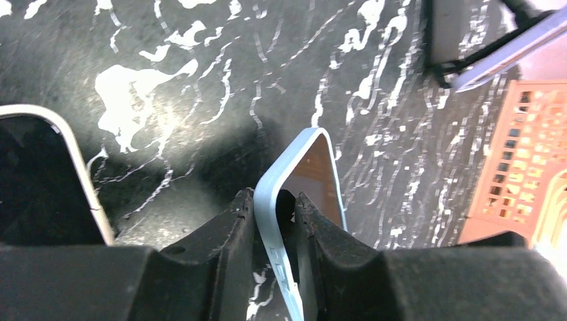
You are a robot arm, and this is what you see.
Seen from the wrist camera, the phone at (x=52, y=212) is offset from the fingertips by 9.2 centimetres to the left.
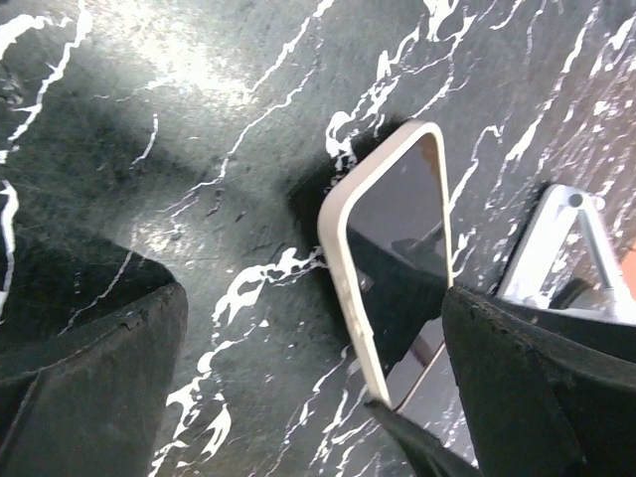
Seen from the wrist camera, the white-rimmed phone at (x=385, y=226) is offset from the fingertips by 3.0 centimetres to the right.
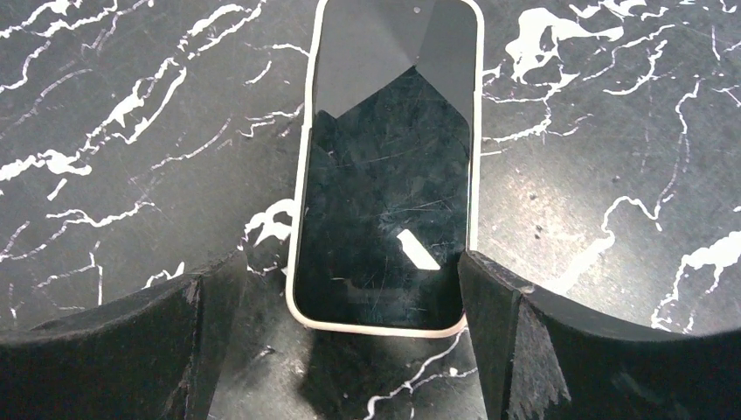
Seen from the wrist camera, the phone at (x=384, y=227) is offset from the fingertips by 1.4 centimetres to the right.
